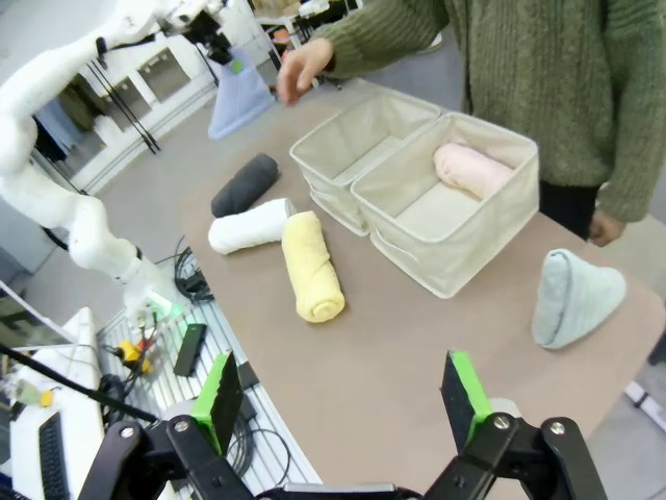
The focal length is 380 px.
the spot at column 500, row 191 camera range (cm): 52.4
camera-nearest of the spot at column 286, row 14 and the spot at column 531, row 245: spot at column 531, row 245
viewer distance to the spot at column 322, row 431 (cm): 55.8
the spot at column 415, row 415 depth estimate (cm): 52.4
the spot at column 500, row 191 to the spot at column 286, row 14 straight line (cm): 297.7
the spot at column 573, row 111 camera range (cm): 52.0
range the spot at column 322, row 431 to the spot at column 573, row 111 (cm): 67.9
